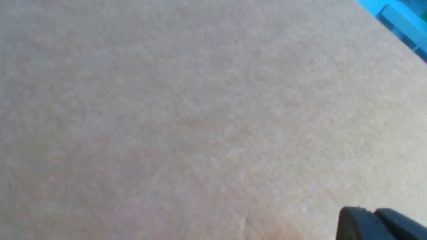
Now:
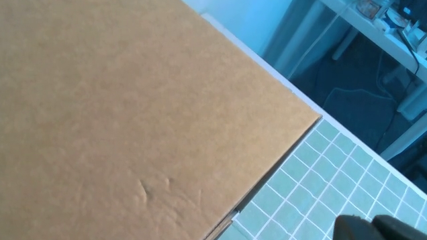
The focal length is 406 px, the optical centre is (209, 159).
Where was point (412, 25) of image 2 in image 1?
out of view
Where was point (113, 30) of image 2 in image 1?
out of view
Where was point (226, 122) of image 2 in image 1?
out of view
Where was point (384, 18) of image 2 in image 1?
out of view
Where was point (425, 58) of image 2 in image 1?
out of view
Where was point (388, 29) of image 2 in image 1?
out of view
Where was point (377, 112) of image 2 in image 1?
out of view
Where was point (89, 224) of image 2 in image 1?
out of view
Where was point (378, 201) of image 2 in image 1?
out of view
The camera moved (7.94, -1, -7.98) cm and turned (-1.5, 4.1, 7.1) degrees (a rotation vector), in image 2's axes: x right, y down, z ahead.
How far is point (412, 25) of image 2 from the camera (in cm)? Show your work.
In image 1: out of view, so can't triangulate
Depth by eye: about 112.9 cm
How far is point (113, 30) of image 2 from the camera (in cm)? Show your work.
In image 1: out of view, so can't triangulate
Depth by eye: about 25.1 cm
